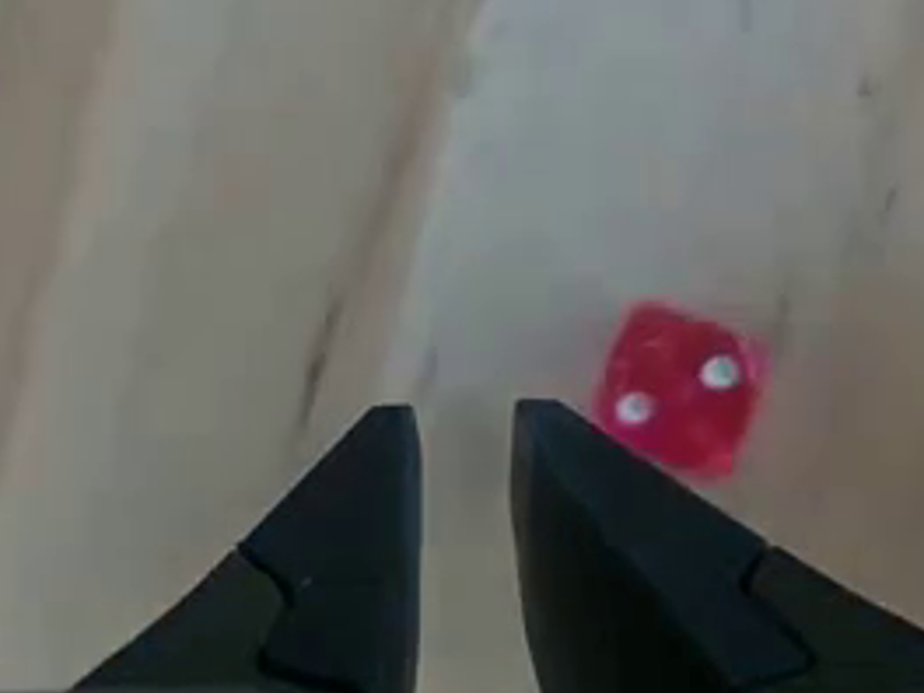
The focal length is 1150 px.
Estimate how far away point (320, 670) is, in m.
0.060
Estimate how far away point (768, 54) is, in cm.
11.7
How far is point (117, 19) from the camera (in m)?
0.142
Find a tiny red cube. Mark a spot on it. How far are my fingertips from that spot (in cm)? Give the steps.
Where the fingertips would meet: pixel (485, 468), depth ≈ 10.9 cm
Tiny red cube: pixel (680, 386), depth ≈ 11.3 cm
Ahead = object depth - fingertip depth = 11.3 - 10.9 = 0.4 cm
Right of the fingertips ≈ 2.0 cm
Down from the fingertips ≈ -0.7 cm
Total distance = √(ahead² + right² + down²) = √(0.4² + 2.0² + (-0.7)²) = 2.2 cm
